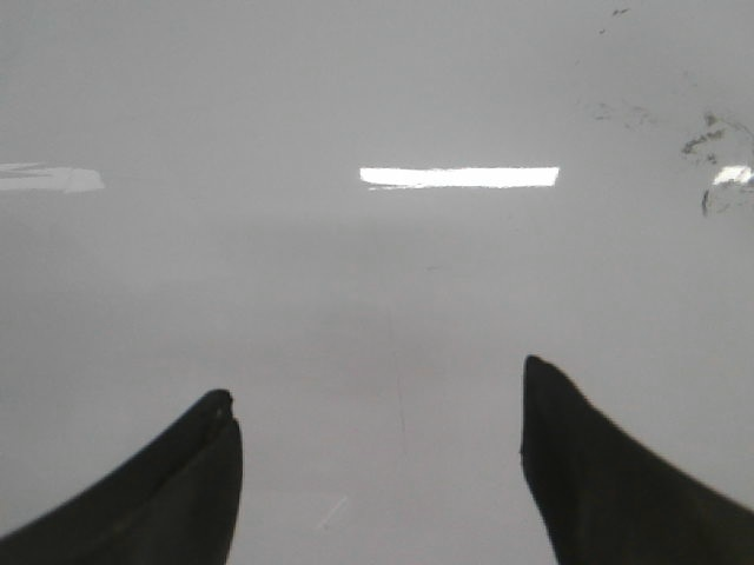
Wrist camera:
- how much to nudge the hand left or right for the whiteboard seen at <377, 306>
- 0.002 m to the left
- How far is the whiteboard seen at <377, 306> beyond where the jaws currently end, along the gripper axis?
- 0.227 m
